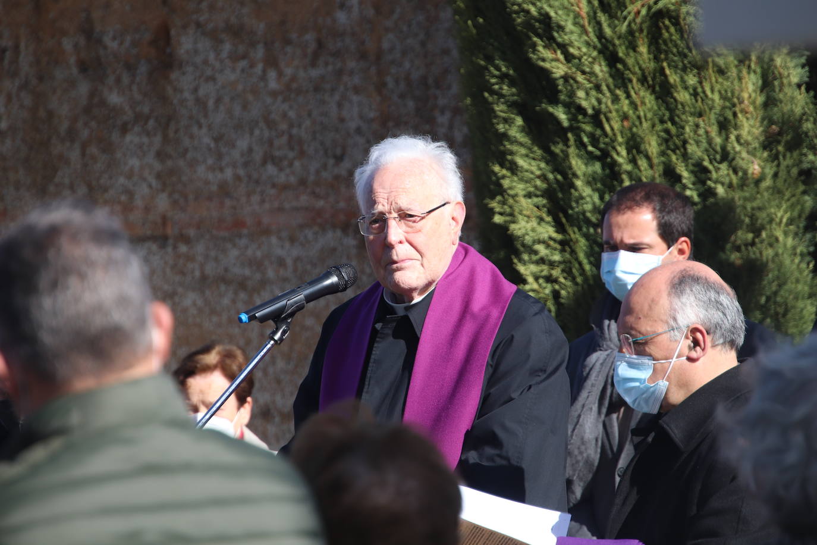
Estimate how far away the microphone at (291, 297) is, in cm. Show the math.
Opposite edges: (238, 321), (356, 271)
Real size across the line of sight ≈ 41.0 cm
Apparent size = sqrt((356 - 238)^2 + (321 - 271)^2) = 128 px
Focal length ≈ 1770 px
Depth = focal length * real size / apparent size = 1770 * 41.0 / 128 = 567.0 cm
